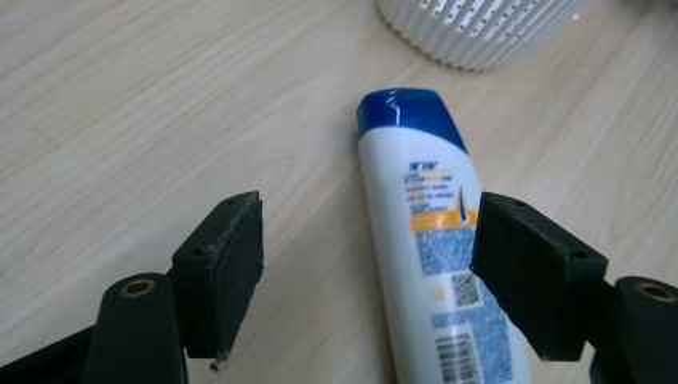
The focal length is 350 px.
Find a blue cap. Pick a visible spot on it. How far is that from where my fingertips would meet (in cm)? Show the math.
Where the fingertips would meet: pixel (370, 212), depth ≈ 11.2 cm
Blue cap: pixel (398, 108), depth ≈ 16.4 cm
Ahead = object depth − fingertip depth = 16.4 − 11.2 = 5.2 cm
Right of the fingertips ≈ 1.9 cm
Down from the fingertips ≈ -4.6 cm
Straight-line distance = √(ahead² + right² + down²) = √(5.2² + 1.9² + (-4.6)²) = 7.2 cm
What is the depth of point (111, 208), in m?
0.162
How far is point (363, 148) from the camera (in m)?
0.169
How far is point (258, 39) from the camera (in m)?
0.202
